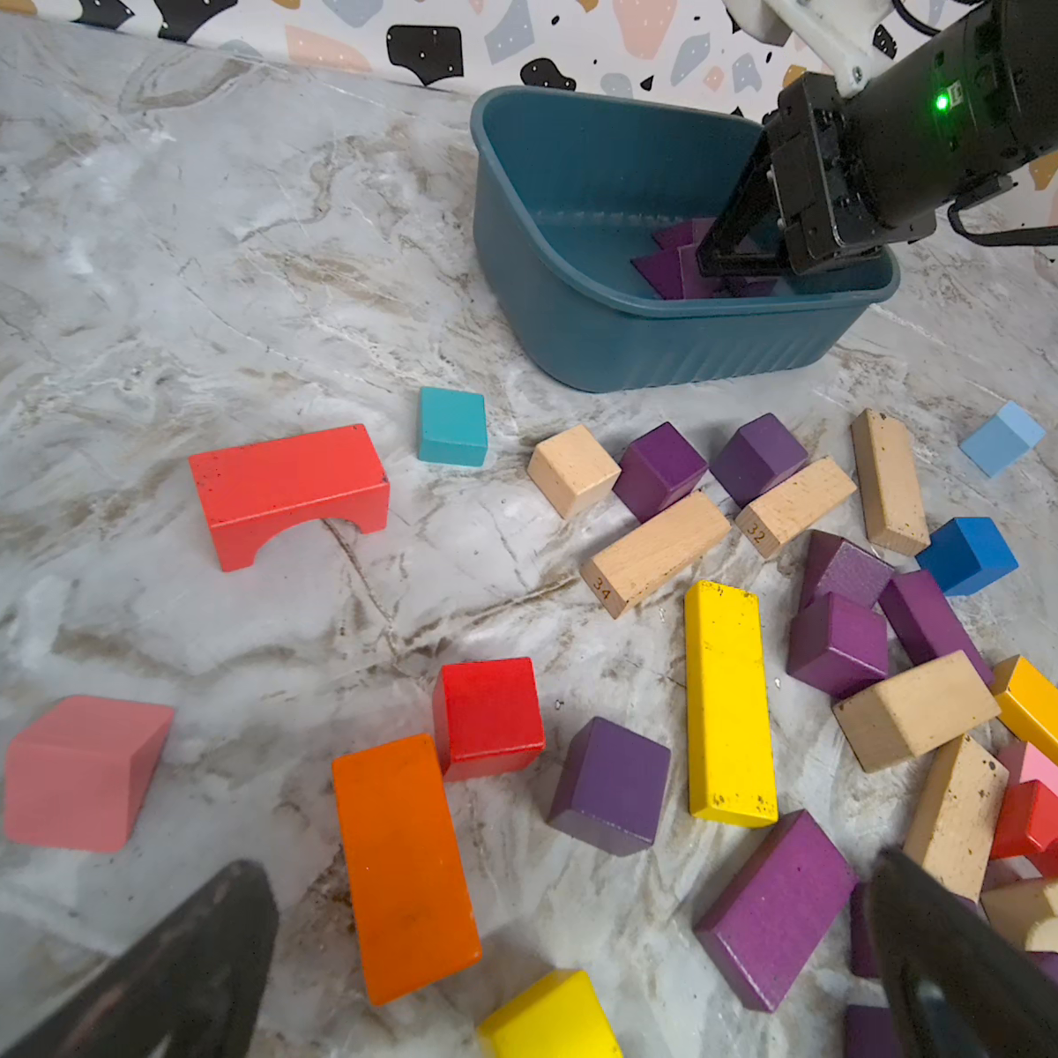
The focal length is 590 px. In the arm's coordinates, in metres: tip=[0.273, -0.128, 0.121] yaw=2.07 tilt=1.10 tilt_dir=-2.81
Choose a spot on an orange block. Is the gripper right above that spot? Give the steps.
Orange block: at (419, 938)
Where the gripper would land: (482, 918)
Offset right in the picture ≈ -0.016 m
Offset up in the picture ≈ -0.004 m
Picture right, in the arm's axes = (cos(yaw), sin(yaw)) = (cos(2.07), sin(2.07)) = (-0.479, 0.878)
Picture up, in the arm's axes = (-sin(yaw), cos(yaw)) = (-0.878, -0.479)
Move = offset right × picture right + offset up × picture up = -0.016 × (-0.479, 0.878) + (-0.004) × (-0.878, -0.479) = (0.011, -0.012) m
Target = tip + move = (0.273, -0.128) + (0.011, -0.012) = (0.284, -0.140) m
Length of the move = √(0.011² + (-0.012)²) = 0.016 m
Lined up (within 0.02 m)? 0.016 < 0.02, so yes
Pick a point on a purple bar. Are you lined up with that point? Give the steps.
Purple bar: at (760, 931)
Where the gripper would land: (482, 918)
Offset right in the picture ≈ 0.094 m
Offset up in the picture ≈ -0.001 m
Picture right, in the arm's axes = (cos(yaw), sin(yaw)) = (cos(2.07), sin(2.07)) = (-0.479, 0.878)
Picture up, in the arm's axes = (-sin(yaw), cos(yaw)) = (-0.878, -0.479)
Move = offset right × picture right + offset up × picture up = 0.094 × (-0.479, 0.878) + (-0.001) × (-0.878, -0.479) = (-0.044, 0.083) m
Target = tip + move = (0.273, -0.128) + (-0.044, 0.083) = (0.229, -0.045) m
Length of the move = √((-0.044)² + 0.083²) = 0.094 m
Lined up (within 0.02 m)? 0.094 ≥ 0.02, so no
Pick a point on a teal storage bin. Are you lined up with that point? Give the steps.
Teal storage bin: at (595, 170)
Where the gripper would land: (482, 918)
Offset right in the picture ≈ 0.036 m
Offset up in the picture ≈ 0.370 m
Picture right, in the arm's axes = (cos(yaw), sin(yaw)) = (cos(2.07), sin(2.07)) = (-0.479, 0.878)
Picture up, in the arm's axes = (-sin(yaw), cos(yaw)) = (-0.878, -0.479)
Move = offset right × picture right + offset up × picture up = 0.036 × (-0.479, 0.878) + 0.370 × (-0.878, -0.479) = (-0.342, -0.146) m
Target = tip + move = (0.273, -0.128) + (-0.342, -0.146) = (-0.069, -0.274) m
Length of the move = √((-0.342)² + (-0.146)²) = 0.372 m
Lined up (within 0.02 m)? 0.372 ≥ 0.02, so no
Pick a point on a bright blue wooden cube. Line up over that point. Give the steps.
Bright blue wooden cube: at (965, 556)
Where the gripper would land: (482, 918)
Offset right in the picture ≈ 0.234 m
Offset up in the picture ≈ 0.151 m
Picture right, in the arm's axes = (cos(yaw), sin(yaw)) = (cos(2.07), sin(2.07)) = (-0.479, 0.878)
Picture up, in the arm's axes = (-sin(yaw), cos(yaw)) = (-0.878, -0.479)
Move = offset right × picture right + offset up × picture up = 0.234 × (-0.479, 0.878) + 0.151 × (-0.878, -0.479) = (-0.245, 0.133) m
Target = tip + move = (0.273, -0.128) + (-0.245, 0.133) = (0.028, 0.005) m
Length of the move = √((-0.245)² + 0.133²) = 0.279 m
Lined up before the move (within 0.02 m)? 0.279 ≥ 0.02, so no
